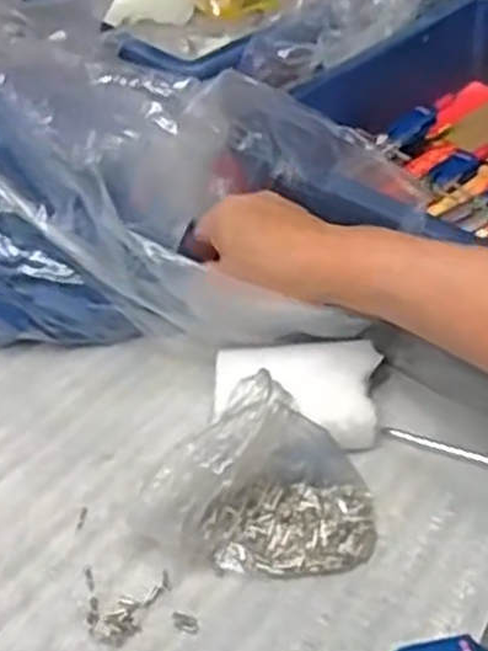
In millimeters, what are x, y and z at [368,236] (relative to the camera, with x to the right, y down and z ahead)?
(59, -42, 409)

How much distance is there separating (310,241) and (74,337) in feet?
0.527

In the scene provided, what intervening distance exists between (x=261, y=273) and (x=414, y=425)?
11.1 centimetres

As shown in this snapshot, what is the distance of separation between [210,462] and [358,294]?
0.339 feet

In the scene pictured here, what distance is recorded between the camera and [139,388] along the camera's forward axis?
1.564 feet

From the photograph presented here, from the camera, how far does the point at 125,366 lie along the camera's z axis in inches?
19.16

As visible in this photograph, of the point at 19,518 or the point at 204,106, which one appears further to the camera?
the point at 204,106

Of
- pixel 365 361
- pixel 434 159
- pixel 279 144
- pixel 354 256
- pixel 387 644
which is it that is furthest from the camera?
pixel 434 159

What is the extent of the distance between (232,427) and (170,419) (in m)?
0.099

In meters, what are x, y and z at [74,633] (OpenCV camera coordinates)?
(-0.072, 0.131, 0.371)

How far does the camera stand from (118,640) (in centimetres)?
36.8

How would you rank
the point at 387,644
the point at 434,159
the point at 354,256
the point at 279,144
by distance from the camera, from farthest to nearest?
the point at 434,159
the point at 279,144
the point at 354,256
the point at 387,644

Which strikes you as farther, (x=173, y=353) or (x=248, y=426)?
(x=173, y=353)

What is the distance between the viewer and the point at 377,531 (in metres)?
0.394

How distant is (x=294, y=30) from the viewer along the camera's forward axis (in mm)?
648

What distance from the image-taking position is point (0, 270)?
475 mm

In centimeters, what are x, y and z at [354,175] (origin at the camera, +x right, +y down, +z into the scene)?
(6.0, -8.2, 46.8)

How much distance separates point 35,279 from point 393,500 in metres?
0.224

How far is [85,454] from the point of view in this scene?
0.443 meters

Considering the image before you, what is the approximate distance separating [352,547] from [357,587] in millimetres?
17

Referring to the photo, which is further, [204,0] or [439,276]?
[204,0]

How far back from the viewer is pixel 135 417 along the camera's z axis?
0.463m

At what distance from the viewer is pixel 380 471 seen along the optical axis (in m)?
0.423
